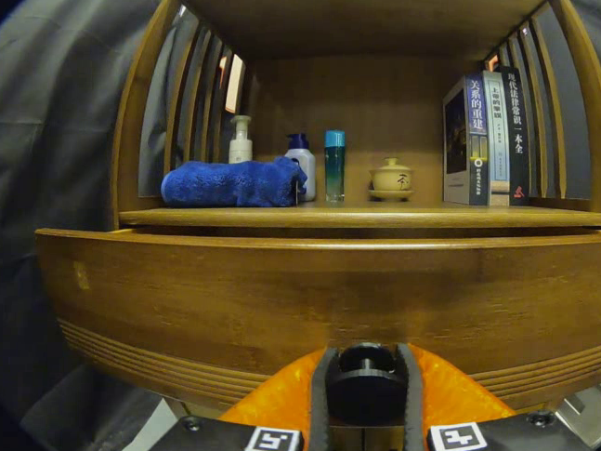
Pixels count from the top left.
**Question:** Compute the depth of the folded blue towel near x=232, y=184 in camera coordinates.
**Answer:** 37.3 centimeters

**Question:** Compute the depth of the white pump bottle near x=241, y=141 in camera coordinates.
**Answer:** 59.3 centimeters

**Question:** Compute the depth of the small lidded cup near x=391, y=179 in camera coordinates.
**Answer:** 53.0 centimeters

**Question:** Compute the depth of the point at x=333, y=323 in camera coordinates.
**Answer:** 14.4 centimeters

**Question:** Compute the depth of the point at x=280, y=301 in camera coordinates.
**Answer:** 14.9 centimeters

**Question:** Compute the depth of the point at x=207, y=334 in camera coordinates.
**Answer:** 16.1 centimeters

